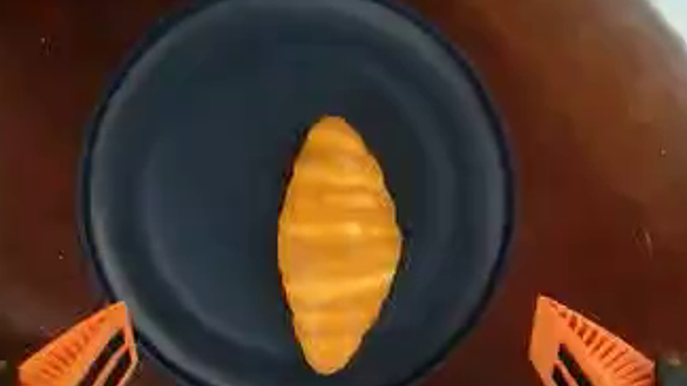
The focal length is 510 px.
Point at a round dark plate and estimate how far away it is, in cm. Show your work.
Pixel: (187, 194)
Opposite edges: (180, 12), (418, 378)
Apparent span = sqrt((418 - 180)^2 + (378 - 12)^2) = 437 px
Actual span ≈ 25.8 cm
Distance from the camera = focal length * actual span / apparent span = 510 * 25.8 / 437 = 30.1 cm
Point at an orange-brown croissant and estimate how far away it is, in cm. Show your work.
Pixel: (338, 242)
Opposite edges: (341, 119), (341, 367)
Apparent span = 367 - 119 = 248 px
Actual span ≈ 14.2 cm
Distance from the camera = focal length * actual span / apparent span = 510 * 14.2 / 248 = 29.2 cm
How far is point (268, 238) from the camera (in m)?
0.313
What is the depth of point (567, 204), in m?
0.302
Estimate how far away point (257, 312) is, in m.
0.317
